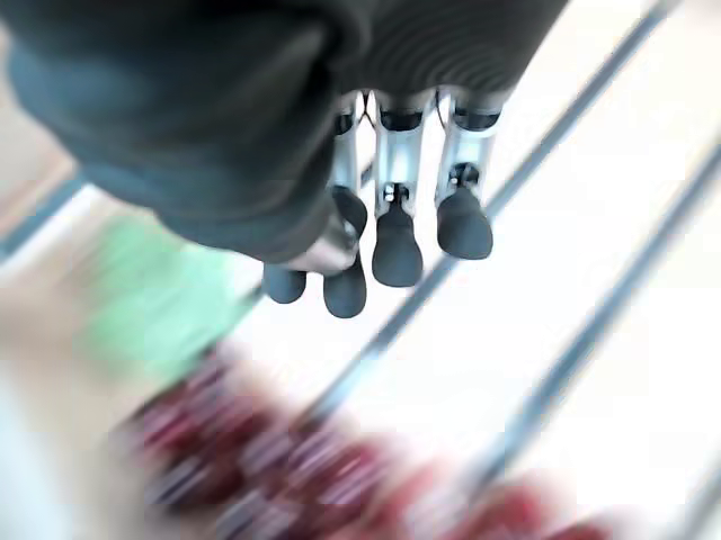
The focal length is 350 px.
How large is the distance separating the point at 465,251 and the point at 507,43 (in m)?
0.06

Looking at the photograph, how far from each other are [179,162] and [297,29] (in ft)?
0.08

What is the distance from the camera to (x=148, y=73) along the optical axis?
1.50 inches

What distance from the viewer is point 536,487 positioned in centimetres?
17.9

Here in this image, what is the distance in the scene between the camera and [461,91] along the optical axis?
0.09 m

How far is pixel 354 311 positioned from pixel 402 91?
0.07 m

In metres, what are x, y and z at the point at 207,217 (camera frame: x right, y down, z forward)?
(-0.021, -0.011, 0.056)

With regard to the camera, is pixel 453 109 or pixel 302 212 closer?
pixel 302 212

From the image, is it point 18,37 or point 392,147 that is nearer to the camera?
point 18,37

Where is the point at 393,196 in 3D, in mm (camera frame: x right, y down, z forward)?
(19, -34, 134)

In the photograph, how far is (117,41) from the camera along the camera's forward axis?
0.04 meters

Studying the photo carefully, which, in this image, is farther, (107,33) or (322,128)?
(322,128)

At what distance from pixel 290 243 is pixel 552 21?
2.65 inches

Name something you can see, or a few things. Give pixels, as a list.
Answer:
- grapes (282, 461)

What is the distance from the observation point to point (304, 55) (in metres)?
0.05

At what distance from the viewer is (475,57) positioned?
73 millimetres

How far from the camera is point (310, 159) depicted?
0.198 feet

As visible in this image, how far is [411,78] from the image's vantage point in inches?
3.01
